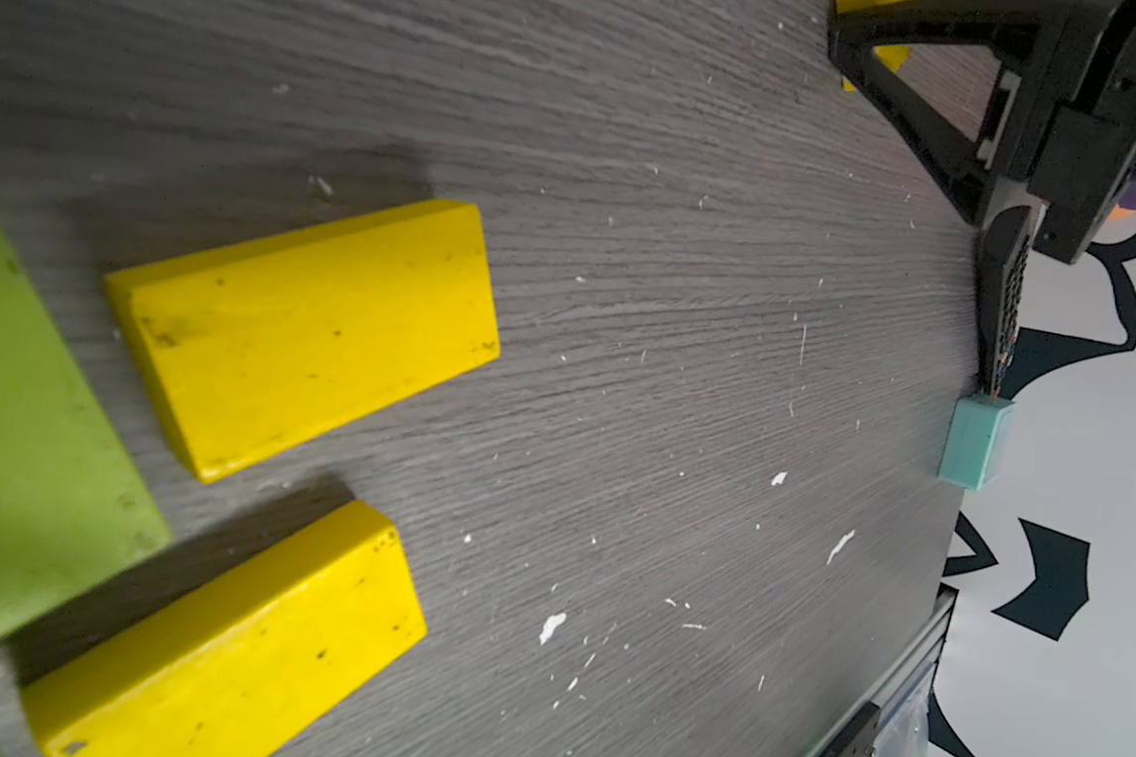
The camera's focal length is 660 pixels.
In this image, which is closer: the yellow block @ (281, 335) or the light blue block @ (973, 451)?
The yellow block

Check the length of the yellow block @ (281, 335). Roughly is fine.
Around 0.06m

